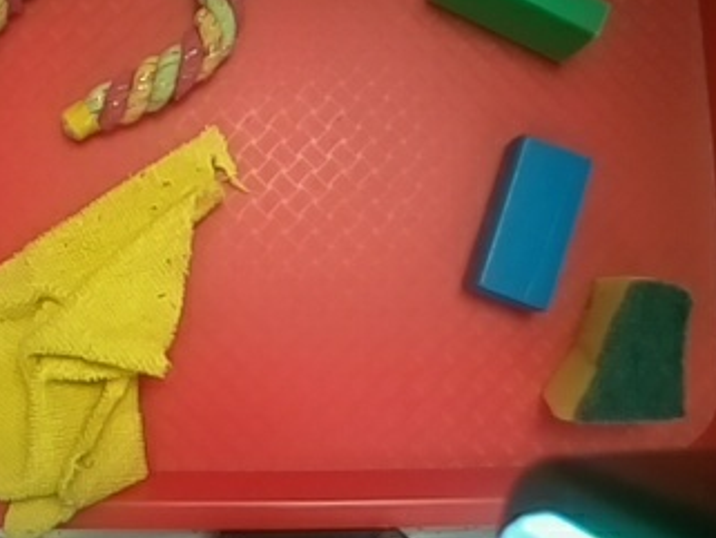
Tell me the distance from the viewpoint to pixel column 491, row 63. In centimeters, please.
30.4cm.
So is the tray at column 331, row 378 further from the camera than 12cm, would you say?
Yes.
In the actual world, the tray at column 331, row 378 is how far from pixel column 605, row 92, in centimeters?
15.9cm.
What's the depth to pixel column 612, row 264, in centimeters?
30.6cm.
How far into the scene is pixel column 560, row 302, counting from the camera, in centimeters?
30.1cm.
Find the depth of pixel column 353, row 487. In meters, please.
0.274m.
